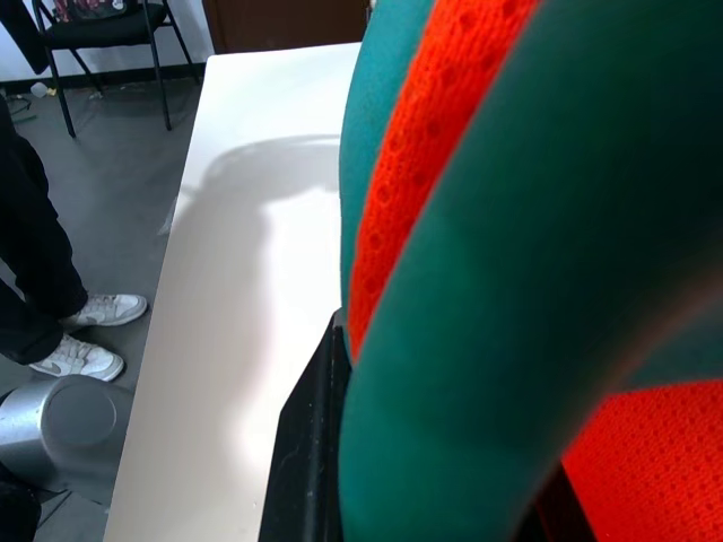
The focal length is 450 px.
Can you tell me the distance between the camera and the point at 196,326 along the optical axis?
0.305 metres

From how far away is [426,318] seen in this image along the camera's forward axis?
0.161 ft

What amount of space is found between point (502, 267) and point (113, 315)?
3.593 ft

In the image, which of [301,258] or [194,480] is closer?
[194,480]

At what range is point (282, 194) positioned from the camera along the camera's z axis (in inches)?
15.87

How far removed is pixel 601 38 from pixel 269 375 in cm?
26.1

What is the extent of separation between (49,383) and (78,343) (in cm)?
73.5

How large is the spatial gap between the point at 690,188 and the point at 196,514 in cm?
25.0

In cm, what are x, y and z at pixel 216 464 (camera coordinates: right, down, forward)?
(-7.5, 10.5, 23.9)

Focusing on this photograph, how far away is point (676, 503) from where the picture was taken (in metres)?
0.077

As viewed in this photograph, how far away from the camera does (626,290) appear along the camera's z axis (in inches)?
1.74

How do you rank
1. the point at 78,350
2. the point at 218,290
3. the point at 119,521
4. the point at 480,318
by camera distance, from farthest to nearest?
1. the point at 78,350
2. the point at 218,290
3. the point at 119,521
4. the point at 480,318

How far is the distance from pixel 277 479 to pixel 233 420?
210 mm

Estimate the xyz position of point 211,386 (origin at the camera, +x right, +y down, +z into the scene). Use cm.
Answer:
(-8.8, 7.2, 27.3)

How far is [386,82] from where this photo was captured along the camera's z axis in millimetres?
64

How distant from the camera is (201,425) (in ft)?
0.843

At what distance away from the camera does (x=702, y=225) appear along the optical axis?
41mm

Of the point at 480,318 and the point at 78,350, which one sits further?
the point at 78,350

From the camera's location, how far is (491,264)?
0.045 meters

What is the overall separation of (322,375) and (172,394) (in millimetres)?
237

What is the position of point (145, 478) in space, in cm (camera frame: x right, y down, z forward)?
(-11.5, 11.3, 24.0)

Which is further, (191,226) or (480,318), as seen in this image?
(191,226)

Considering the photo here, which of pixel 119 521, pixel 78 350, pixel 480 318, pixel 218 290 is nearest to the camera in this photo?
pixel 480 318
